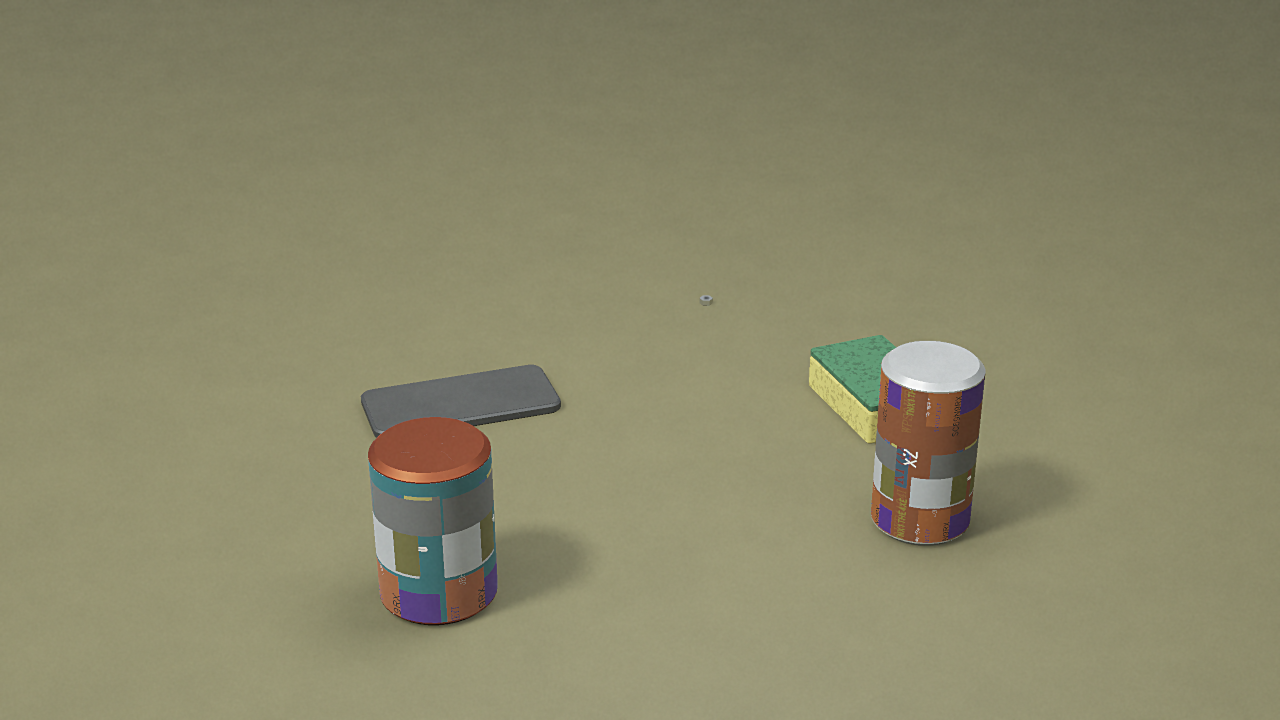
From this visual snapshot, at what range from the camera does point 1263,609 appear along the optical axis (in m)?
1.104

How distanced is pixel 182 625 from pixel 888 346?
562mm

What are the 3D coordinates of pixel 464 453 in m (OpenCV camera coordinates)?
(-0.105, 0.056, 1.058)

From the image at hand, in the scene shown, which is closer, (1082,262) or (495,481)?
(495,481)

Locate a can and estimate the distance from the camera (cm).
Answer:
[434, 520], 105.0 cm

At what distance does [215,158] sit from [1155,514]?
39.93 inches

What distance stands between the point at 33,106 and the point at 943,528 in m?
1.202

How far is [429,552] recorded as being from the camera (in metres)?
1.060

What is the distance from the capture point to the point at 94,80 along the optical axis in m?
1.987

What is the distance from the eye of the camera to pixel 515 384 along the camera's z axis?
1.345 meters

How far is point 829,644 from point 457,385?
0.401 metres

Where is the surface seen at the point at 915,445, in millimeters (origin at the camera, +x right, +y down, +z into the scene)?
(176, 54, 1129)

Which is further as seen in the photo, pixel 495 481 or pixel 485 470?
pixel 495 481

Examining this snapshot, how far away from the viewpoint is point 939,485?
1.140m

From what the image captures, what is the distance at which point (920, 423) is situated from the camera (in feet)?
3.676

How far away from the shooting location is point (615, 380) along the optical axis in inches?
53.83

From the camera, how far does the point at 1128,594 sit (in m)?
1.118

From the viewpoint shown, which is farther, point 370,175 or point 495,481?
point 370,175
